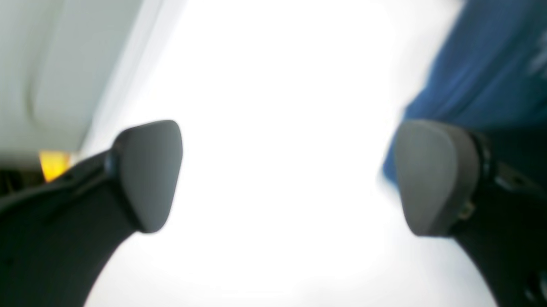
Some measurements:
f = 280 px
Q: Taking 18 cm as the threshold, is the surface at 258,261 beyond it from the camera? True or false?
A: True.
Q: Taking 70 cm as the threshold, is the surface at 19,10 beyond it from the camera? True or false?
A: False.
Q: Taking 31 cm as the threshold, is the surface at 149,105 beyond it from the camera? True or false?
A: True.
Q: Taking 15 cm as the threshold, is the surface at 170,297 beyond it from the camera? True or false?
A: True.
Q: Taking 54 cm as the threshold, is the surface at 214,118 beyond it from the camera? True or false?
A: False.
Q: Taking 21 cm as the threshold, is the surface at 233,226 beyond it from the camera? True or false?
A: True.
